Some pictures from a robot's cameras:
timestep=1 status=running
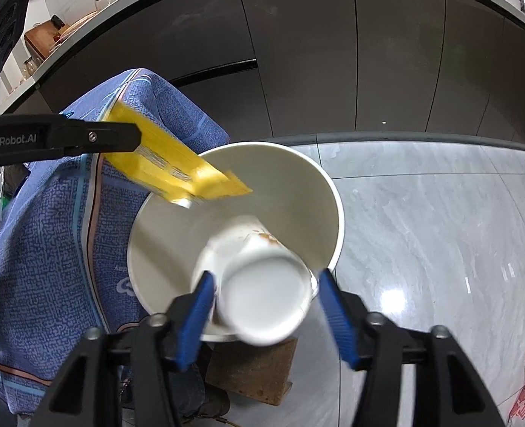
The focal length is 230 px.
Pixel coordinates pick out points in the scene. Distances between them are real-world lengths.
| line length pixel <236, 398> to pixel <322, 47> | 1050mm |
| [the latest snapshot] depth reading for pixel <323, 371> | 470mm |
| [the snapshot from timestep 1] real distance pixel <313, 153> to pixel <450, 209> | 586mm |
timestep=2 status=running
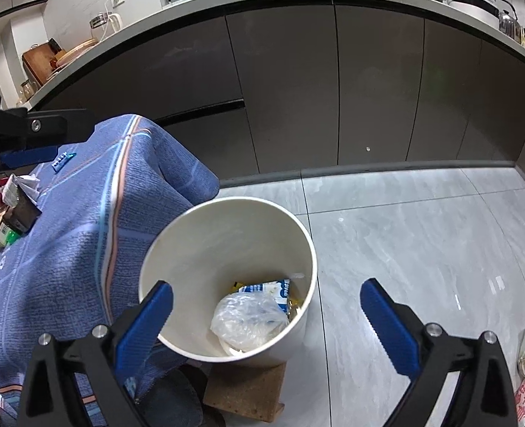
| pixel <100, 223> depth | 173mm |
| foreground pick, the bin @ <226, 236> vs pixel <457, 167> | The bin @ <226, 236> |
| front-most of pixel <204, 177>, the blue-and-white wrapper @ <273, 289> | The blue-and-white wrapper @ <273, 289> |
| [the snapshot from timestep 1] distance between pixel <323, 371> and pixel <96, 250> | 560mm |
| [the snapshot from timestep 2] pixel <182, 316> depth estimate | 296mm |
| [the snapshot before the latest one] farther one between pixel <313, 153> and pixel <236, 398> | Pixel <313, 153> |
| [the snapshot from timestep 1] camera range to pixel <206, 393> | 376mm |
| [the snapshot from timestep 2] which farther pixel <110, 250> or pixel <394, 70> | Pixel <394, 70> |
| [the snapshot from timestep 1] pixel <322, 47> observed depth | 584mm |
